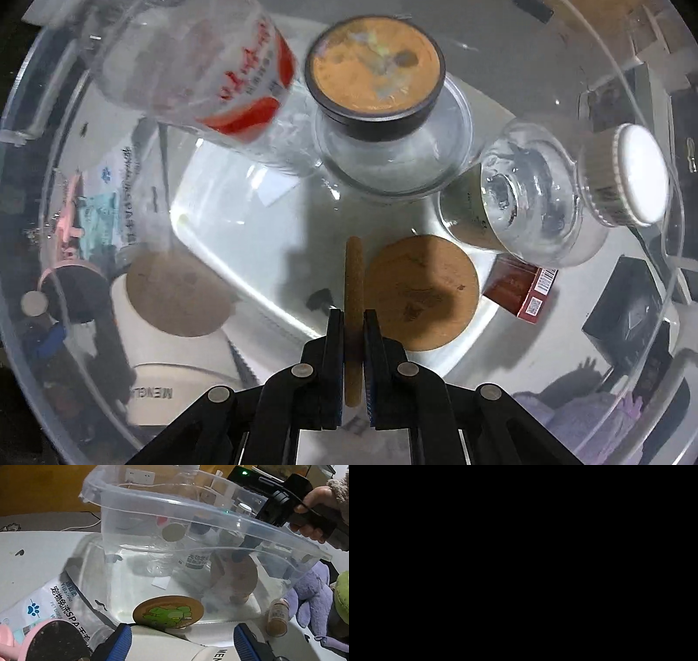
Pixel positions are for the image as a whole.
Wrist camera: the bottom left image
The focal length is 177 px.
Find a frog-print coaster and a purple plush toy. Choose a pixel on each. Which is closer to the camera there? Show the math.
Frog-print coaster: pixel (168, 612), depth ≈ 22.3 cm
Purple plush toy: pixel (312, 596), depth ≈ 38.1 cm
Comparison: 22.3 < 38.1
Closer to the camera: frog-print coaster
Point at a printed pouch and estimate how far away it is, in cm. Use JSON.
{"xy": [47, 604], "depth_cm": 21.5}
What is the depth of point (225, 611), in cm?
28.9
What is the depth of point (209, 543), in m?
0.161
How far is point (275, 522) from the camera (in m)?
0.193
